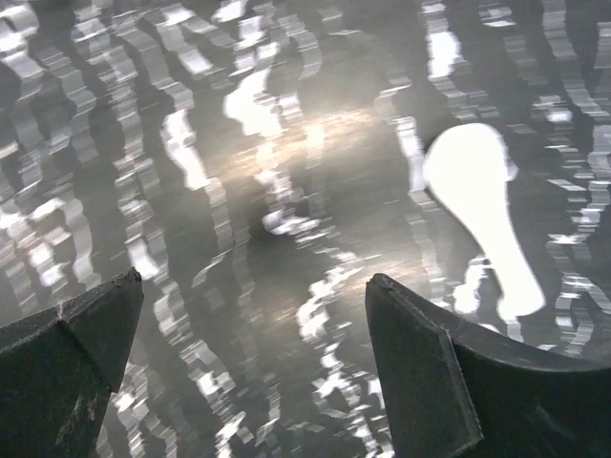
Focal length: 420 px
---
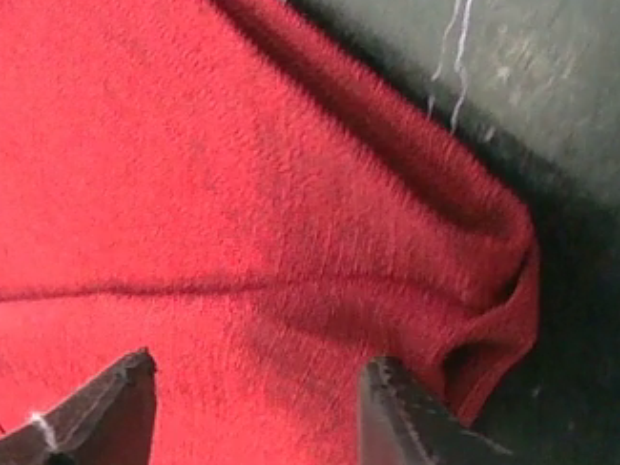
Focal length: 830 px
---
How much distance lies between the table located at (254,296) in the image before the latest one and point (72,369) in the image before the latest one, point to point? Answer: 0.199 m
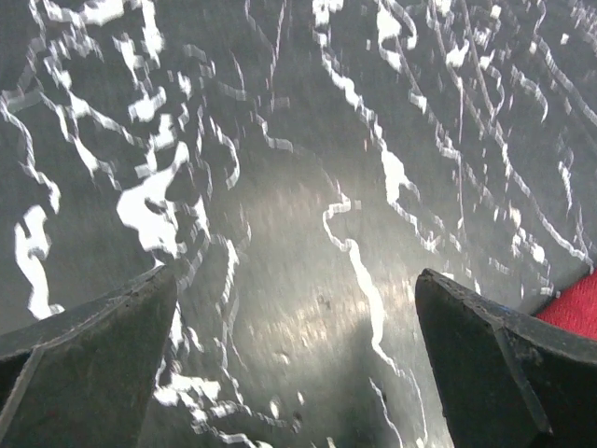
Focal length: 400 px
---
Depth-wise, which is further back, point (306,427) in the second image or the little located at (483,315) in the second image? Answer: Point (306,427) in the second image
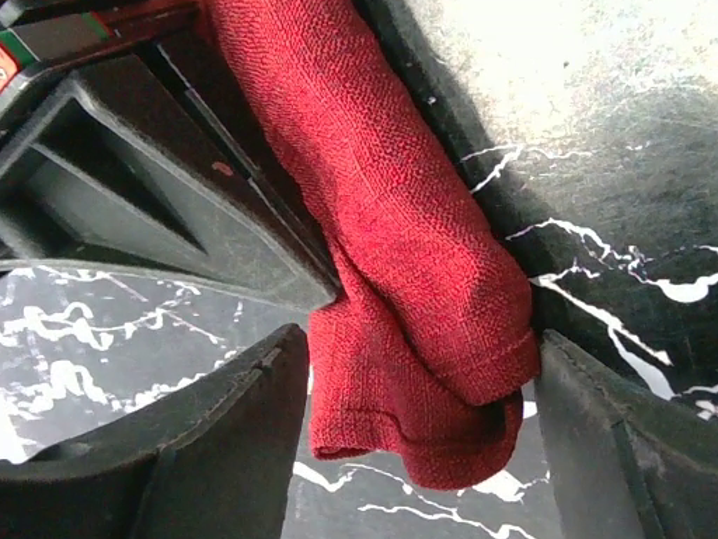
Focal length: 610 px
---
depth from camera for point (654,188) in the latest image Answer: 0.117 m
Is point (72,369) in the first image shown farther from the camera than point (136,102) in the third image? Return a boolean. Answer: False
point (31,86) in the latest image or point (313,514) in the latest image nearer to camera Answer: Point (31,86) in the latest image
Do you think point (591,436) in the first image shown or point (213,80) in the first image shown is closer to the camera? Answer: Point (591,436) in the first image shown
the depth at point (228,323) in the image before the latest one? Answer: 0.177 m
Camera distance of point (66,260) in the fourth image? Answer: 0.176 m
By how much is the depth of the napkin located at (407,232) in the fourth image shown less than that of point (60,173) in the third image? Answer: 0.060 m
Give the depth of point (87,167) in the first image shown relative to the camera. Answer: 0.274 m
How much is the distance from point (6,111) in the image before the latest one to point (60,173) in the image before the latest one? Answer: 0.049 m
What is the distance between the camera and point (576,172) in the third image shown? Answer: 0.225 m
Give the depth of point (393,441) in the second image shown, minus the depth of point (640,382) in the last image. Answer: -0.027 m
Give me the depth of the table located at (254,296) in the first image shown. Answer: 0.289 m
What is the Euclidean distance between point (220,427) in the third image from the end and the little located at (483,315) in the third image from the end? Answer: 0.099 m
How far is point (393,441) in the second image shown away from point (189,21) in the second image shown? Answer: 0.091 m
